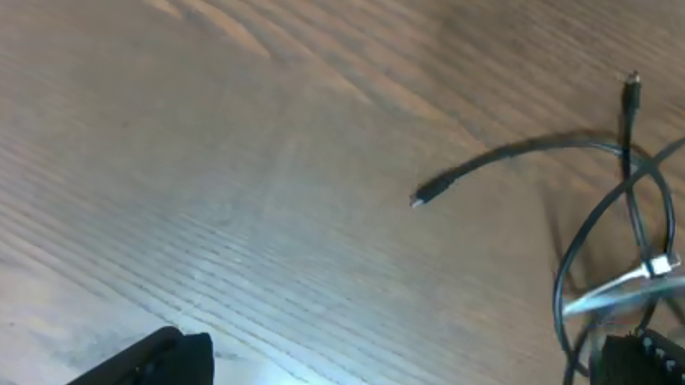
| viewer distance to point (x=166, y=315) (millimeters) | 353 |
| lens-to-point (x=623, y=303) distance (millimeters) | 344 |
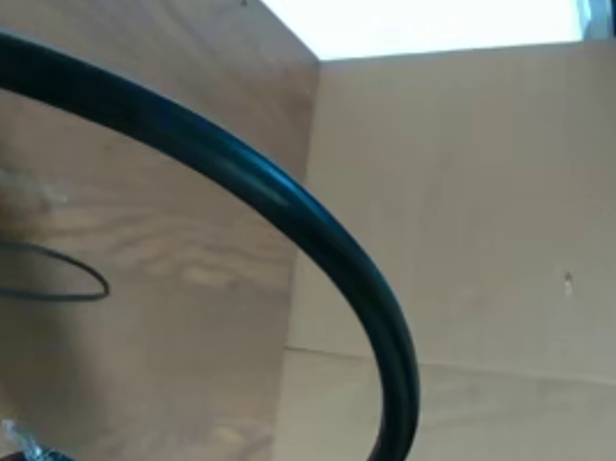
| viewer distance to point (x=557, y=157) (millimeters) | 924 |
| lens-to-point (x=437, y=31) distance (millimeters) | 963 |
